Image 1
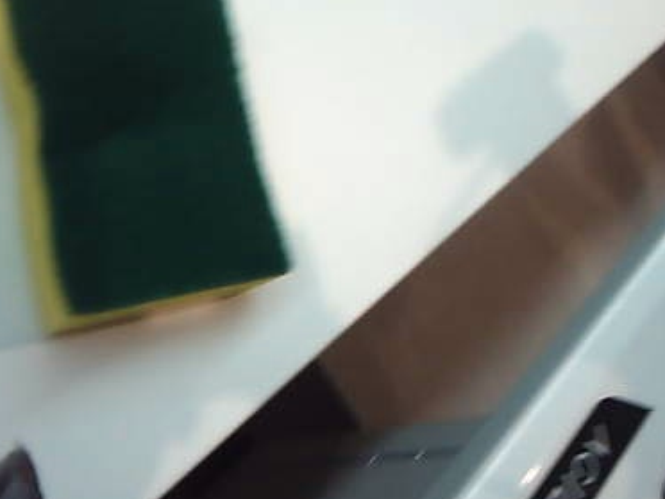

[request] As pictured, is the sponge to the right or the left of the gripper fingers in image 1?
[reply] left
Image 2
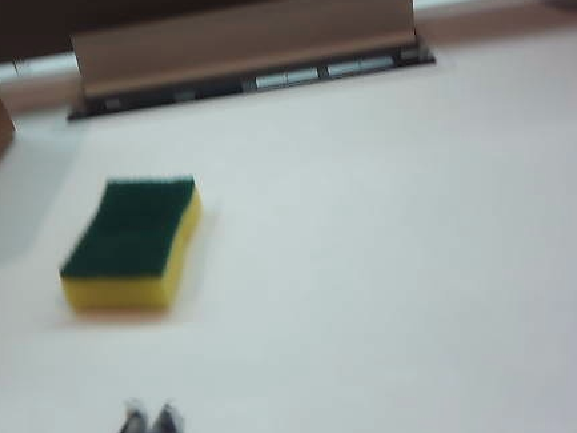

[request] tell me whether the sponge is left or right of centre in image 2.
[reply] left
